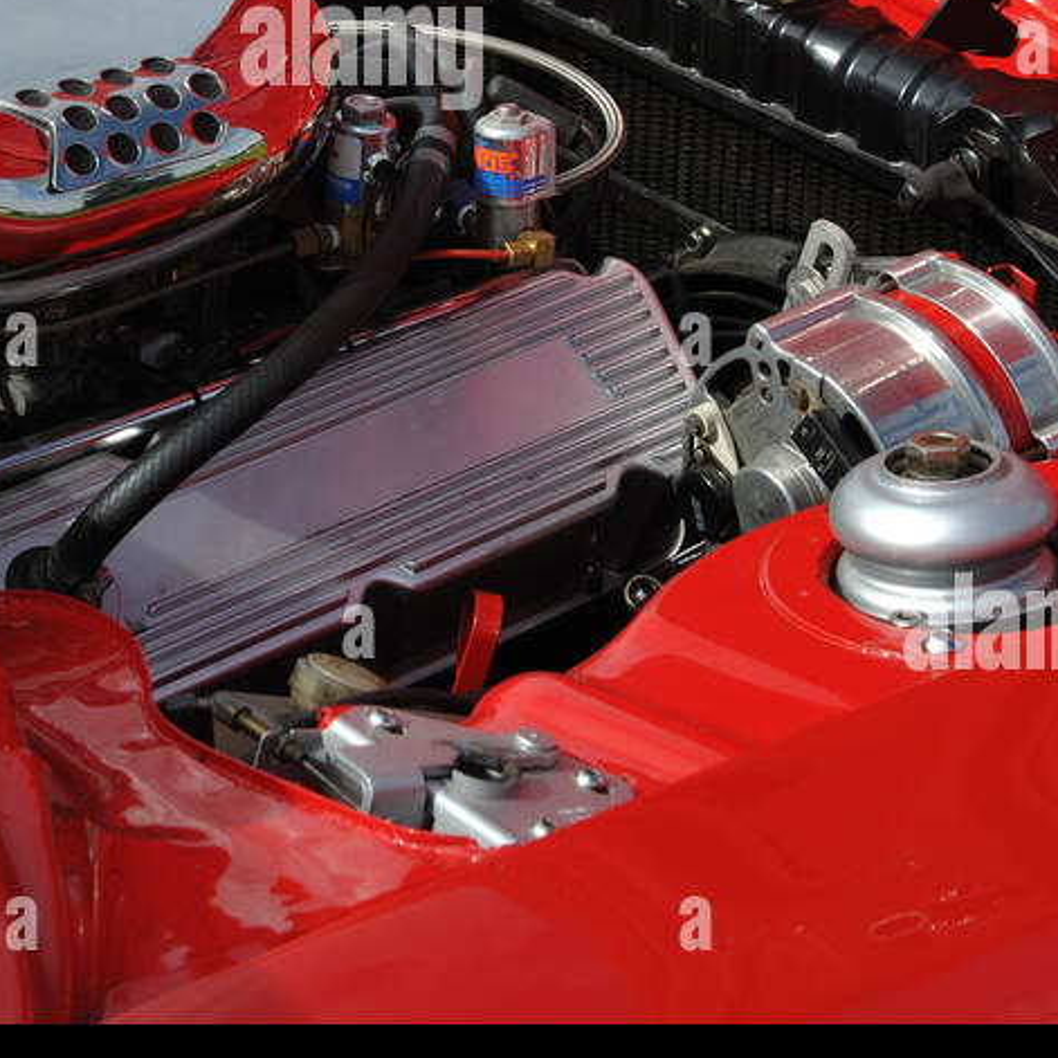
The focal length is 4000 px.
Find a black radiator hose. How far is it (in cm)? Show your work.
Pixel: (248, 387)
Edges: (43, 585), (452, 135)
Size in pixels = √((452 − 43)² + (585 − 135)²) = 608 px
Real size ≈ 29.7 cm
Depth = focal length × real size ÷ size in pixels = 4000 × 29.7 ÷ 608 = 195.4 cm
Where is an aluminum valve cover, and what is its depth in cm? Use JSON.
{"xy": [387, 488], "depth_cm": 207.5}
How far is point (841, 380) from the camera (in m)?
1.983
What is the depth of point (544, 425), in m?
2.121
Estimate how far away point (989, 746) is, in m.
1.546
